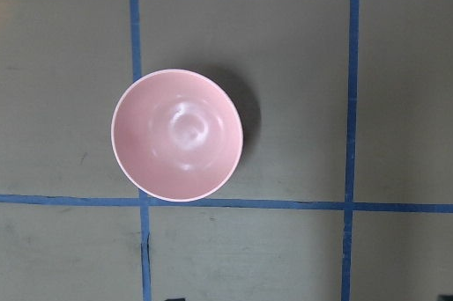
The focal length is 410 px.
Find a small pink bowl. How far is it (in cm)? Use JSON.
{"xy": [177, 130], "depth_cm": 45.9}
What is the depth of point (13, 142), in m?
0.48
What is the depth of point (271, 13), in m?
0.44
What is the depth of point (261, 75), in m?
0.45
